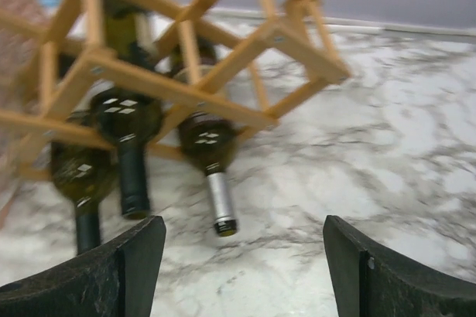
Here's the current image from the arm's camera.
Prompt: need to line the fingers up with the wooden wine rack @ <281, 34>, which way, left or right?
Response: Right, no doubt.

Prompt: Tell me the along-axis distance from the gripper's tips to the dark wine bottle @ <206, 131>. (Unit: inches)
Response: 8.3 in in the pointing direction.

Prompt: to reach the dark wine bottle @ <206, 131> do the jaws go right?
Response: Nope.

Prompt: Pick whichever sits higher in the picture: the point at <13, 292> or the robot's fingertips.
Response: In the picture, the robot's fingertips appear higher than the point at <13, 292>.

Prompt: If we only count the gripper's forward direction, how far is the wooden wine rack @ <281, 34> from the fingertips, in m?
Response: I'd say 0.196 m.

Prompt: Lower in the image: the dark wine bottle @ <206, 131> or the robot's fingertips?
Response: The robot's fingertips are lower in the image.

